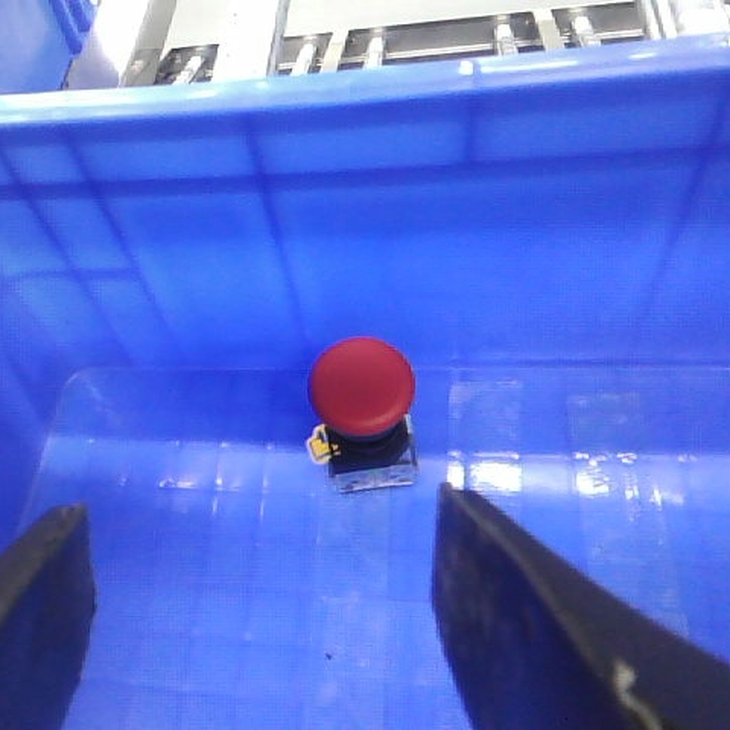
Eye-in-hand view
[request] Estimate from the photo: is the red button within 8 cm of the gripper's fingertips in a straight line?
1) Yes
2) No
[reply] 2) No
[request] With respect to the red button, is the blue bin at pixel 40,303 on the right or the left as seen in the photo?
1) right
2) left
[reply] 2) left
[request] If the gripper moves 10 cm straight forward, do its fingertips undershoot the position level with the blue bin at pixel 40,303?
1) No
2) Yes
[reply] 2) Yes
